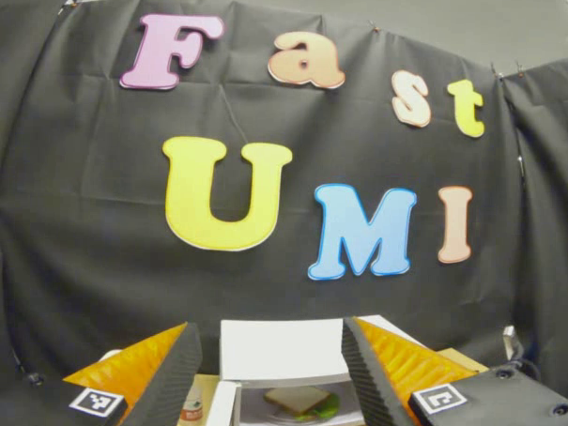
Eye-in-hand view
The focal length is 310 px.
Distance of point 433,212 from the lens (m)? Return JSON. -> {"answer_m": 0.945}
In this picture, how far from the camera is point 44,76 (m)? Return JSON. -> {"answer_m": 0.592}
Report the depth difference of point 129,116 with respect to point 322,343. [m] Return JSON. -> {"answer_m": 0.122}
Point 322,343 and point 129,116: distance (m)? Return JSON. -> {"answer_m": 0.802}
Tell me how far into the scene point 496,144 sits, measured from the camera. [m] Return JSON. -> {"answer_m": 1.045}
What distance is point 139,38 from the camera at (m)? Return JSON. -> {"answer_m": 0.721}
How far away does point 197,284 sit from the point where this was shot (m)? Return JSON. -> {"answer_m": 0.732}
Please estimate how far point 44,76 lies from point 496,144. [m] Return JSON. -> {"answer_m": 1.719}
